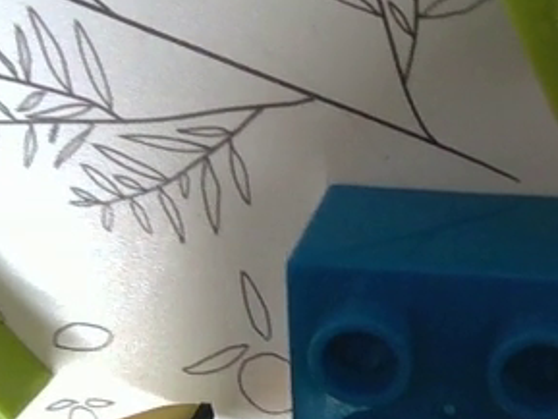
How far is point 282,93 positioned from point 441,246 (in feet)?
0.085

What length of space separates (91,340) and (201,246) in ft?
0.072

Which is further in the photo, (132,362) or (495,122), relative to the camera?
(132,362)

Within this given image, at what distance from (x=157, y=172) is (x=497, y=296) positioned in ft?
0.146

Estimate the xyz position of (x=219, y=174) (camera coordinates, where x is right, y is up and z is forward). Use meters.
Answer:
(-0.007, 0.004, 0.090)

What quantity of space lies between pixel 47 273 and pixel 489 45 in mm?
63

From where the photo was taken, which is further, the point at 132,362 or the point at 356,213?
the point at 132,362

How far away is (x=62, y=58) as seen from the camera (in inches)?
3.54

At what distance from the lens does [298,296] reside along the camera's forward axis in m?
0.071

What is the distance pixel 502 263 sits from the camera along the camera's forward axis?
67 millimetres

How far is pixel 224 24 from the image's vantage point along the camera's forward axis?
83 millimetres

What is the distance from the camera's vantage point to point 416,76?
0.079 m

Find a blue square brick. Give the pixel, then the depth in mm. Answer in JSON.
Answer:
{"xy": [454, 385], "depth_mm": 70}

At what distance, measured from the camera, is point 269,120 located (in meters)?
0.086

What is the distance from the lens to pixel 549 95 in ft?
0.189

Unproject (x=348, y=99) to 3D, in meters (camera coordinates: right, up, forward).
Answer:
(0.008, 0.012, 0.082)

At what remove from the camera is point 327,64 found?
3.21 inches
